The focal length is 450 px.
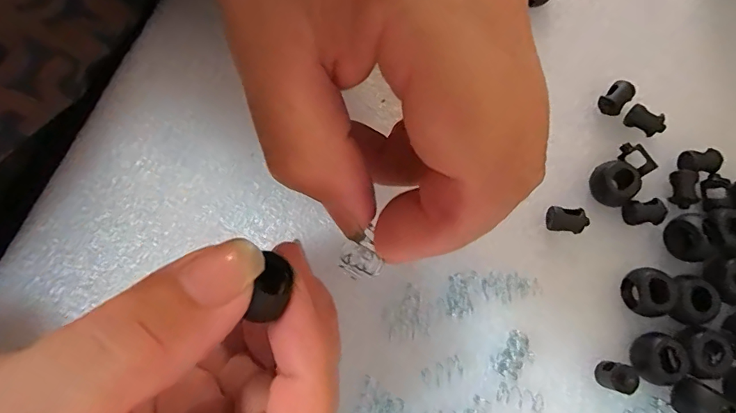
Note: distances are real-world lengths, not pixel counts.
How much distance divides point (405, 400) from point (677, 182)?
138 mm

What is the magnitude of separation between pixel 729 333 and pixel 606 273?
0.04m

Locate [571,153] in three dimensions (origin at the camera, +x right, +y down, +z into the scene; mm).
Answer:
(86, -23, 192)

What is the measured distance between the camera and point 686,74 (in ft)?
0.77

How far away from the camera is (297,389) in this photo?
109 mm

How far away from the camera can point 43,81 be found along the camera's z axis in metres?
0.17

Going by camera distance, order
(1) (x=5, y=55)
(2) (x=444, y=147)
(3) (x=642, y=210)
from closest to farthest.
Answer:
(2) (x=444, y=147), (1) (x=5, y=55), (3) (x=642, y=210)

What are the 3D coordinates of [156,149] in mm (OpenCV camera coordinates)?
(-89, -24, 190)

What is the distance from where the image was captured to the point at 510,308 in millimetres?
172

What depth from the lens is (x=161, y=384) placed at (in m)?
0.09

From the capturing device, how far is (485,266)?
176 mm

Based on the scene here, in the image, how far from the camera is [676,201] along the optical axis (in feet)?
0.60

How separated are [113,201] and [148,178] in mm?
17

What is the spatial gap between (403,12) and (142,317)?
0.261 feet

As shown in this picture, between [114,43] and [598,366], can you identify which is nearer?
[598,366]

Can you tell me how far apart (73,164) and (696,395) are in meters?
0.25

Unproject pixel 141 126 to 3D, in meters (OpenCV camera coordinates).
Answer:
(-0.096, -0.034, 0.192)

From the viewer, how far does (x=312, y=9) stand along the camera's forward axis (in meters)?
0.10

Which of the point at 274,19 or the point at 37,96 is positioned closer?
the point at 274,19

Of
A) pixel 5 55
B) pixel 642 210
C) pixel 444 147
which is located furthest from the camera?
pixel 642 210

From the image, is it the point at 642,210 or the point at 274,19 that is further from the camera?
the point at 642,210

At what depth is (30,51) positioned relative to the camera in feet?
0.53

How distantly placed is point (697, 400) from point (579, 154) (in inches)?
3.86
